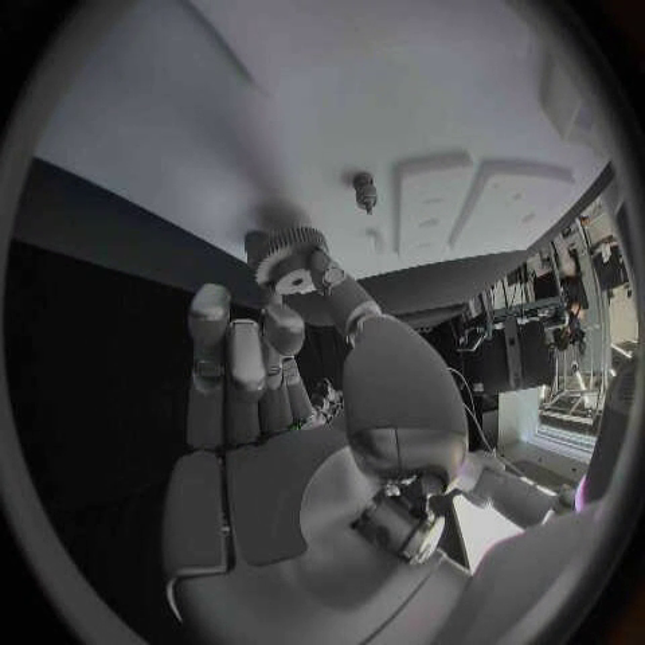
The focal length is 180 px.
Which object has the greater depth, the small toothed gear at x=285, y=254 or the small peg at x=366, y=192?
the small toothed gear

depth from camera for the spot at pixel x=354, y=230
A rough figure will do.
157 millimeters

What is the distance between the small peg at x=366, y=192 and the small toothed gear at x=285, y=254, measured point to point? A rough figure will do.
62 millimeters

